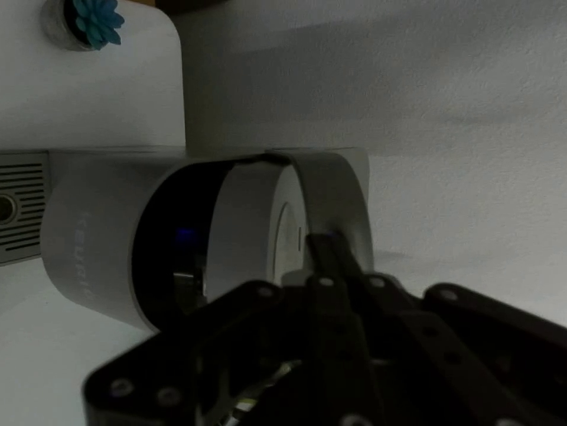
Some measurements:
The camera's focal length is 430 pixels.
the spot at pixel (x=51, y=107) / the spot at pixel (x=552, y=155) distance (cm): 60
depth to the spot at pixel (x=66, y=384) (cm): 49
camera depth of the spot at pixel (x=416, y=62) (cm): 63
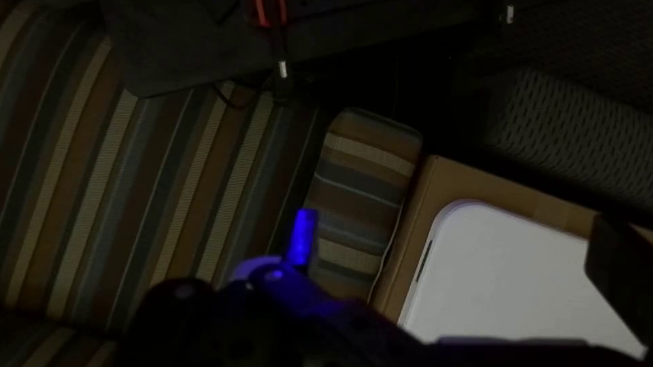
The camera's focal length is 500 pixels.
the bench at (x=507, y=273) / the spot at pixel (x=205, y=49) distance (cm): 46
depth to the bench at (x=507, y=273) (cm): 62
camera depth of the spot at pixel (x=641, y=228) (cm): 69
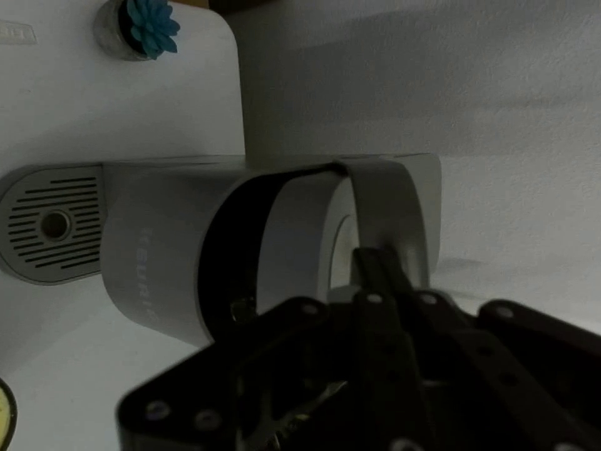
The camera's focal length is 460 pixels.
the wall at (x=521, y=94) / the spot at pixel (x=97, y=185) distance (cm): 52
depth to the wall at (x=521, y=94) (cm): 60
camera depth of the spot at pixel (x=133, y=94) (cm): 49
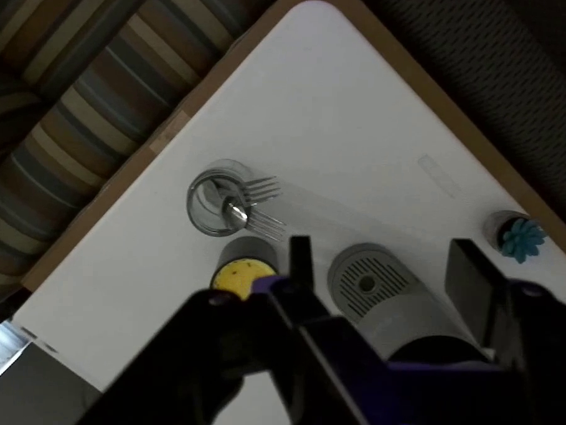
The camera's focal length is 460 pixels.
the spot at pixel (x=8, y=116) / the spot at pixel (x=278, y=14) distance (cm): 46
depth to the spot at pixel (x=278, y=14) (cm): 61
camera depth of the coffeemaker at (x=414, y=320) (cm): 40
